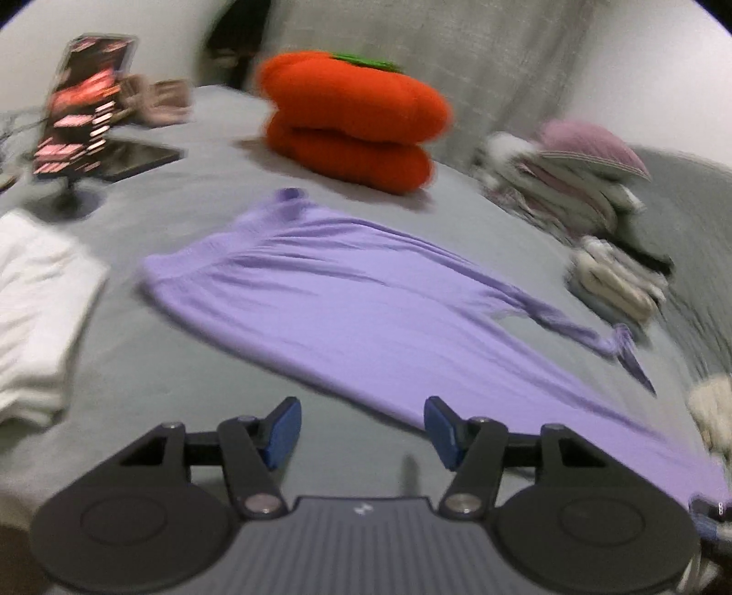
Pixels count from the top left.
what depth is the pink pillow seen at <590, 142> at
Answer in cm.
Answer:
83.1 centimeters
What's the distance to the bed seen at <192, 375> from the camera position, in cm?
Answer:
16.1 centimeters
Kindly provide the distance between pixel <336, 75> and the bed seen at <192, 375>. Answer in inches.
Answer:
19.3 inches
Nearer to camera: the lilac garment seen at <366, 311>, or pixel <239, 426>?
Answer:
pixel <239, 426>
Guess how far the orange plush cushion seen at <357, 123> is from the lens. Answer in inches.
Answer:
18.4 inches
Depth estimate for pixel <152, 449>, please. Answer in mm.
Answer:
80 millimeters
